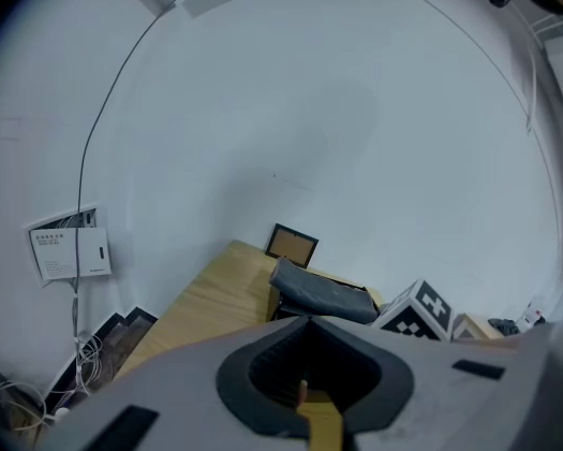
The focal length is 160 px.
If I'm looking through this camera, how far away is the surface at (205,147), in cm? Round it. Tell me briefly.
Answer: The depth is 48 centimeters.
Depth-wise, which is further back, the surface at (375,344) or the surface at (253,175)? Tell me briefly.
Answer: It would be the surface at (253,175).
At what distance from the camera does the surface at (279,122) appear, in cm? Round it. Tell me briefly.
Answer: About 45 centimeters.
Estimate the distance from the camera to the surface at (361,187). [cm] Round it. Tell me briefly.
Answer: Roughly 47 centimeters.
Is the surface at (224,223) nearer to the point the photo was taken from than the surface at (341,308)? Return a boolean.
Answer: False
Find the distance between the surface at (253,175) and the surface at (375,344). [cm] Round it. Tell me briefly.
Answer: About 50 centimeters.
I'm wondering how far the surface at (205,147) is from the surface at (361,187). [cm] Round it. Tell me briefly.
Answer: Roughly 51 centimeters in a straight line.
